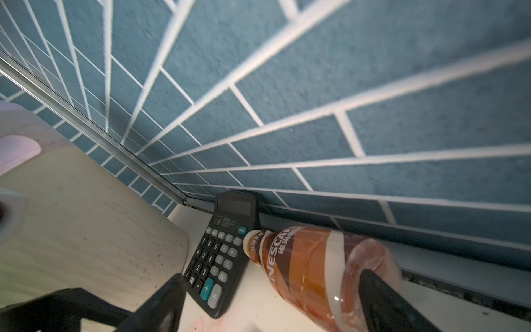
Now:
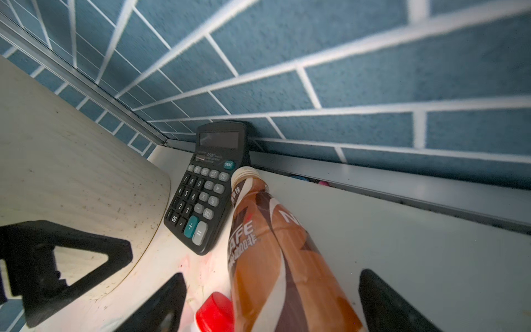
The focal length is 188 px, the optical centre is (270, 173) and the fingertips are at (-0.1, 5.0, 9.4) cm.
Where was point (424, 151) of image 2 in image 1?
[397, 226]
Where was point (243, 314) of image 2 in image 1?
out of view
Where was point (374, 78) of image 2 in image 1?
[344, 178]
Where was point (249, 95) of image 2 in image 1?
[258, 177]
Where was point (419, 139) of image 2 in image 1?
[390, 218]
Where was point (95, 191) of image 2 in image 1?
[128, 254]
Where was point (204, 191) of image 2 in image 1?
[220, 254]
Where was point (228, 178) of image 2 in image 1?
[241, 242]
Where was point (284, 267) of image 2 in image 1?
out of view
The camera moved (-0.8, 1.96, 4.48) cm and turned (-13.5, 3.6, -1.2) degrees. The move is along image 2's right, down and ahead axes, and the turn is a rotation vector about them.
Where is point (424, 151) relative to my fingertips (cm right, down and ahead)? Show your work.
Same point in image 1: (397, 226)
Lens distortion: small
Without the rotation = (397, 226) rotated by (13.5, -3.6, 1.2) degrees = (376, 182)
Parallax in x = 376 - 424 = -48 px
Pixels from centre = 376 - 270 = 106 px
Depth = (focal length * move right - pixels from centre * move ahead) / parallax = (188 * (-0.8) - 106 * 4.48) / (-48) = (-150.4 - 474.88) / (-48) = -625.28 / (-48) = 13.0 cm
Right of the camera = (x - centre x) * depth / focal length = (424 - 270) * 13.0 / 188 = 10.6 cm
Down from the camera = (y - centre y) * depth / focal length = (151 - 173) * 13.0 / 188 = -1.5 cm
Offset = (right, down, depth) - fingertips = (10.6, -1.5, 13.0) - (-0.1, 5.0, 9.4) = (10.7, -6.5, 3.6) cm
Between the fingers? no
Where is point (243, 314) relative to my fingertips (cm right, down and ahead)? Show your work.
Same point in image 1: out of view, so can't triangulate
Depth ~ 8.5 cm
Right of the camera ~ -1.2 cm
Down from the camera ~ 6.0 cm
Offset = (right, down, depth) - fingertips = (-1.2, 6.0, 8.5) - (-0.1, 5.0, 9.4) = (-1.1, 1.0, -0.9) cm
Between the fingers? yes
